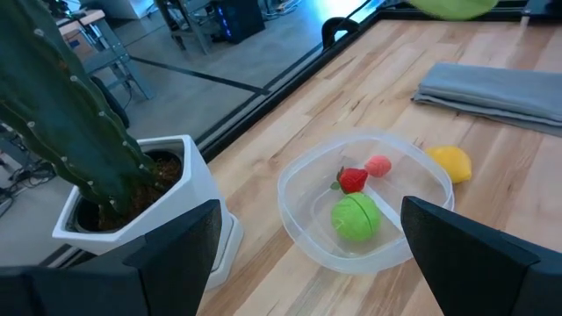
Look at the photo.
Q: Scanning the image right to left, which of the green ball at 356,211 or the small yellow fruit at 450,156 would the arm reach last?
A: the green ball
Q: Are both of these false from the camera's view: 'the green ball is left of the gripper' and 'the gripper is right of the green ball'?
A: yes
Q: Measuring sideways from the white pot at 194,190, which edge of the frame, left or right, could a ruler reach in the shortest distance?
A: left
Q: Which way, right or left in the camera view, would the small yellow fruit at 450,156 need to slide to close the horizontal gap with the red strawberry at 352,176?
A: left
